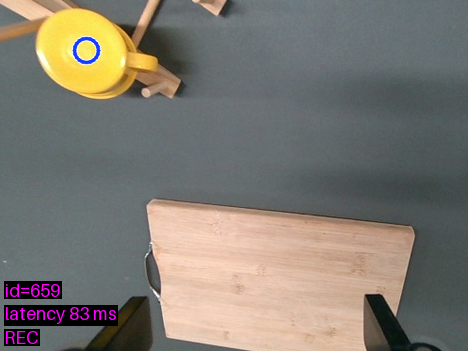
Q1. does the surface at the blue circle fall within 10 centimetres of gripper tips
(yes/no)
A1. no

